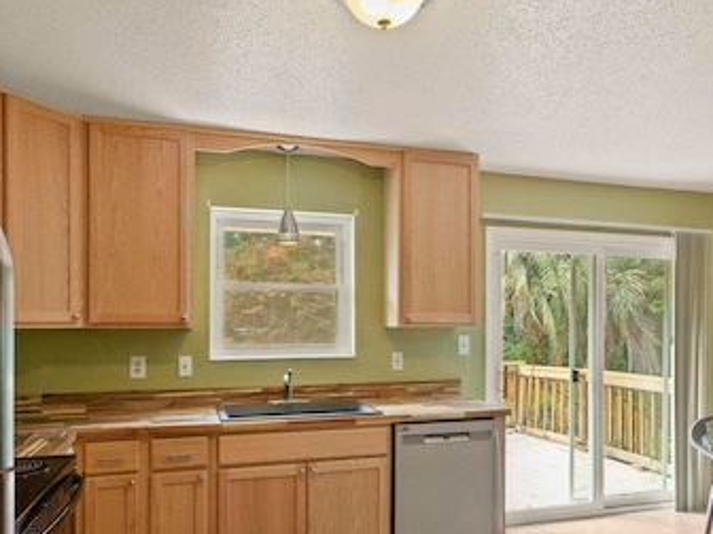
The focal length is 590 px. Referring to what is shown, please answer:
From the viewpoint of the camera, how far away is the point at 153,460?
2870 millimetres

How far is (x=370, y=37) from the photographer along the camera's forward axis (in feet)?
7.49

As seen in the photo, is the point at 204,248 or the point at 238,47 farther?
the point at 204,248

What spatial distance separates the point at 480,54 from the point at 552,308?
96.5 inches

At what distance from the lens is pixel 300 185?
3.78 metres

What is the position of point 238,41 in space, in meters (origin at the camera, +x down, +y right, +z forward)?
(-0.85, -0.44, 2.34)

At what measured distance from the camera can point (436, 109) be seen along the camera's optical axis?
3.02 metres

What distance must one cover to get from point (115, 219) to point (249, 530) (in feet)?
5.76

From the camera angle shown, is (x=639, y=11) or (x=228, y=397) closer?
(x=639, y=11)

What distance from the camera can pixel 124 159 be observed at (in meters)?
3.21

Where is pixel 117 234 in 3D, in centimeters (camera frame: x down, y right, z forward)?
(-16, -124, 317)

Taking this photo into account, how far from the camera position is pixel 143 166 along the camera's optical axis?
3237 millimetres

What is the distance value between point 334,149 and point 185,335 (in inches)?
55.4

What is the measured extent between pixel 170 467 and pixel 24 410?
0.91 metres

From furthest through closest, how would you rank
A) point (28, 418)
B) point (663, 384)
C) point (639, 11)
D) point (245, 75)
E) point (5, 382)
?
point (663, 384)
point (28, 418)
point (245, 75)
point (639, 11)
point (5, 382)

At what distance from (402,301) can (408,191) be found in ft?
2.22

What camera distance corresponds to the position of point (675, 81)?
8.67ft

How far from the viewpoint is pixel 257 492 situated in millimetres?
2978

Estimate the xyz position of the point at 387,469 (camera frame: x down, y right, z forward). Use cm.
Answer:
(112, 17, 318)

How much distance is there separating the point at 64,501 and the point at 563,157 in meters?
3.32

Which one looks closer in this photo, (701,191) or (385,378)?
(385,378)

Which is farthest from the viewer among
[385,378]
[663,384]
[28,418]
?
[663,384]

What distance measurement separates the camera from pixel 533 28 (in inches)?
86.2
